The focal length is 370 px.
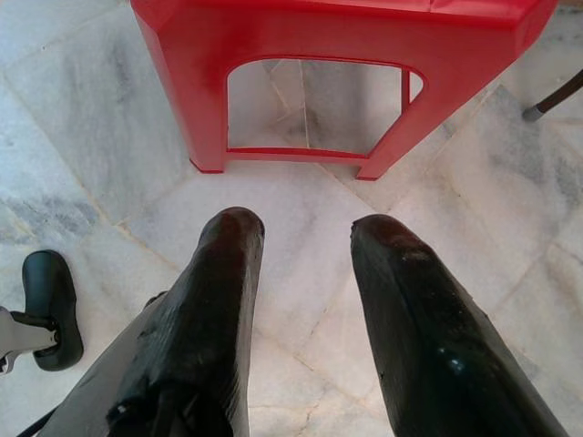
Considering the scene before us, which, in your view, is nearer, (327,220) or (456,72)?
(456,72)

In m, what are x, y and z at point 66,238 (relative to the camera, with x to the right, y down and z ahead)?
(-0.370, 0.046, 0.622)

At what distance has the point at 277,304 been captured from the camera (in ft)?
2.12

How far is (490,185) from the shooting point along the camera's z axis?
68.9 cm

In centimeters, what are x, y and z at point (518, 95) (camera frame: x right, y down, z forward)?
(44.8, -22.2, 69.3)

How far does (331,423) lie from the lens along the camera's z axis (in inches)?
25.53

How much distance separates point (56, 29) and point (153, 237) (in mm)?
391

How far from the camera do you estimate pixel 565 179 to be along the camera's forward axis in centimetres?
70.1

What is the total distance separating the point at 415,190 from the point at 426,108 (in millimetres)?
357

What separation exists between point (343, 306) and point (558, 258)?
17.12 inches

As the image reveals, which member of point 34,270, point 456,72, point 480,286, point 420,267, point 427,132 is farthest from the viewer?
point 480,286

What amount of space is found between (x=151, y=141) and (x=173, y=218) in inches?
5.40

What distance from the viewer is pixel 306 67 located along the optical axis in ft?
2.17

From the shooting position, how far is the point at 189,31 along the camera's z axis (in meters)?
0.23

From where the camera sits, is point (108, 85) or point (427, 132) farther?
point (108, 85)

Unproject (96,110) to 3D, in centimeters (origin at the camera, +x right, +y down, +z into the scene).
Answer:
(-32.4, -17.3, 63.1)

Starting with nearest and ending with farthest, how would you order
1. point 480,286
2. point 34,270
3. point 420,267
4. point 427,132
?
point 420,267
point 427,132
point 34,270
point 480,286

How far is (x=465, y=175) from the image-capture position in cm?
68.4

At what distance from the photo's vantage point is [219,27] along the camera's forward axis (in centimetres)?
22.9

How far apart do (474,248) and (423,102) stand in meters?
0.46

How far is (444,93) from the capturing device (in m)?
0.30

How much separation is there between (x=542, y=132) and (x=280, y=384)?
685 millimetres
